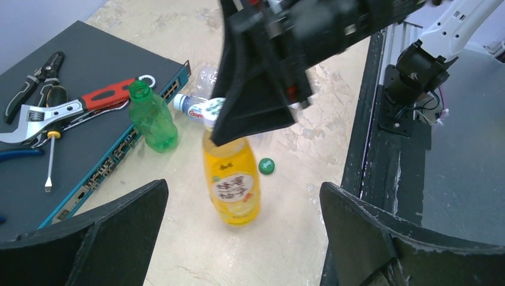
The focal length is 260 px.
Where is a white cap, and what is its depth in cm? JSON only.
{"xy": [211, 108], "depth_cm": 23.8}
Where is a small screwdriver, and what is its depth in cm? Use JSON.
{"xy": [56, 95], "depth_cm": 44.6}
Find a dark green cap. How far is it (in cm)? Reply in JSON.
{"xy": [267, 165], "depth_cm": 47.2}
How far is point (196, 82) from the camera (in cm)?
57.1
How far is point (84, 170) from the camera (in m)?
0.410
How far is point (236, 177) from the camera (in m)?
0.300
